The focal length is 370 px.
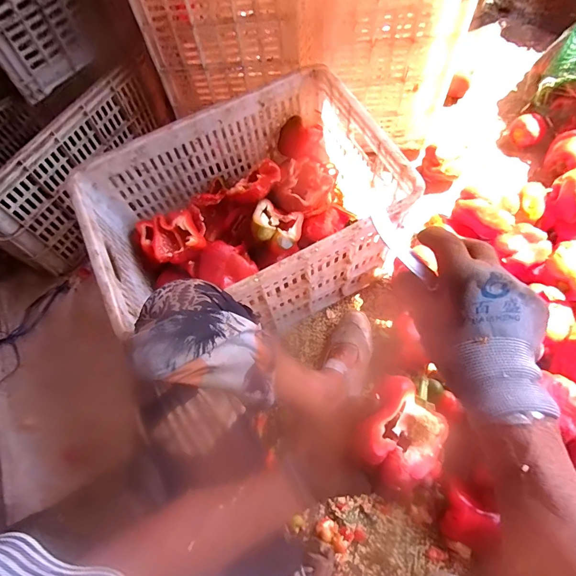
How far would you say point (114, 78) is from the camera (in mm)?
775

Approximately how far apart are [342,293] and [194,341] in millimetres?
472

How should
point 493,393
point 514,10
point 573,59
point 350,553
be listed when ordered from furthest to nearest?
point 514,10
point 573,59
point 350,553
point 493,393

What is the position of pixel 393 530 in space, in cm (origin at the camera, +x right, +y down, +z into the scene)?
(18.8, 43.4, 67.0)

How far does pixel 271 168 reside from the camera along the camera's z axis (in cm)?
74.6

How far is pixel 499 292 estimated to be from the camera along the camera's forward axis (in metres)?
0.263

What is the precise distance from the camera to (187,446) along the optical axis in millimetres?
408

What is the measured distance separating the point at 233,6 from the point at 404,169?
407 mm

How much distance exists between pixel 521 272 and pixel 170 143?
2.430 ft

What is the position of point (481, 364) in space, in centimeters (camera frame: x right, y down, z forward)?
(13.2, 5.2, 25.6)

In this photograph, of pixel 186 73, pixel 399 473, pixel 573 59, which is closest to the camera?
pixel 399 473

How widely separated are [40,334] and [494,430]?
39.04 inches

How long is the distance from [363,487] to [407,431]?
0.091 metres

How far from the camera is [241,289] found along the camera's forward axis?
55.1 centimetres

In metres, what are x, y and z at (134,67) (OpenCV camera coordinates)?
(-0.335, -0.481, 0.815)

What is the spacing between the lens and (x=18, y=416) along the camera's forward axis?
2.708 ft

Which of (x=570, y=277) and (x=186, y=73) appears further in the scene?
(x=186, y=73)

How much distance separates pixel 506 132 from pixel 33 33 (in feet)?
3.579

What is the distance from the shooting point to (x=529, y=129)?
94.4 centimetres

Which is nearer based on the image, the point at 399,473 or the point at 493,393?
the point at 493,393

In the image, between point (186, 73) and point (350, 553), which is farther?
point (186, 73)

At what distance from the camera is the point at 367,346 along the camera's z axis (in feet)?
2.465

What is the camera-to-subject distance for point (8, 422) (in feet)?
2.665
